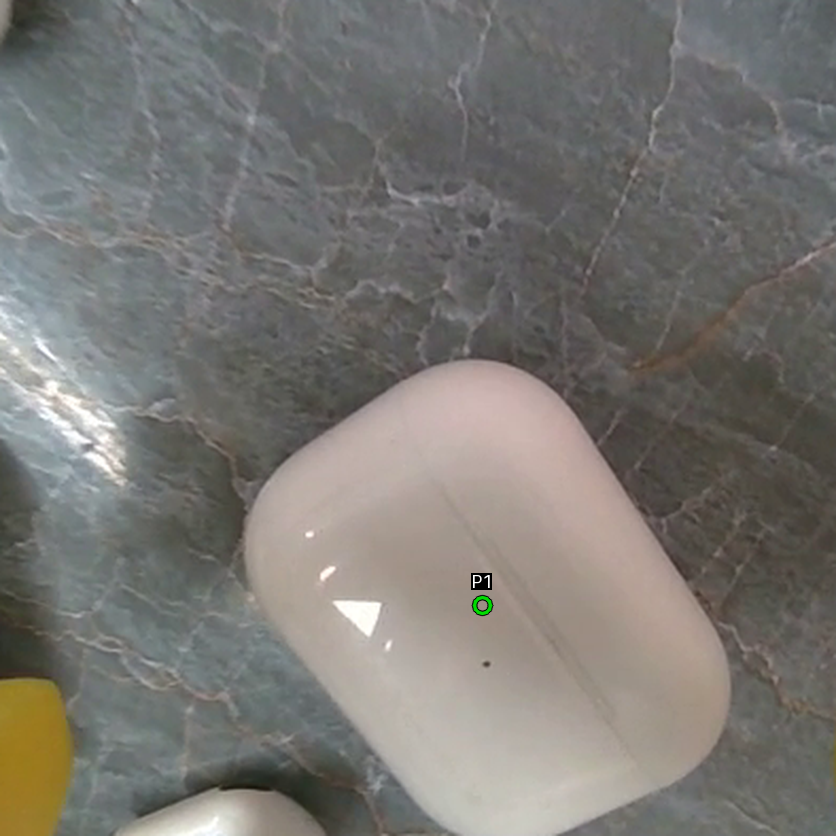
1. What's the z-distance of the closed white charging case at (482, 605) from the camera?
9.1 cm
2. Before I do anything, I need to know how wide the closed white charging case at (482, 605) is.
4.3 cm
